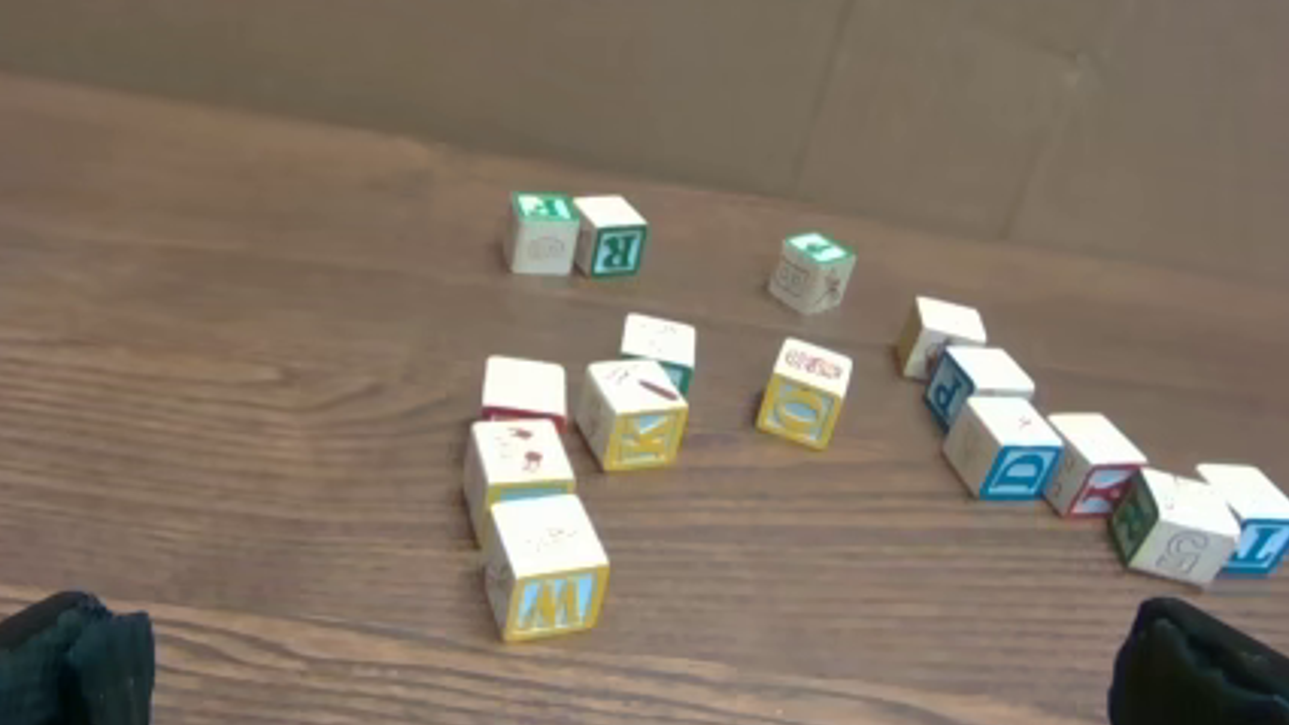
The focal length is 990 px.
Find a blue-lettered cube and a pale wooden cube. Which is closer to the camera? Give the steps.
Blue-lettered cube: pixel (1263, 508), depth ≈ 37.7 cm
Pale wooden cube: pixel (547, 568), depth ≈ 28.9 cm
Comparison: 28.9 < 37.7
Closer: pale wooden cube
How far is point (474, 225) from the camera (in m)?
0.53
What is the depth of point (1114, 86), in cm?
60.0
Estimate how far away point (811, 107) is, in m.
0.61
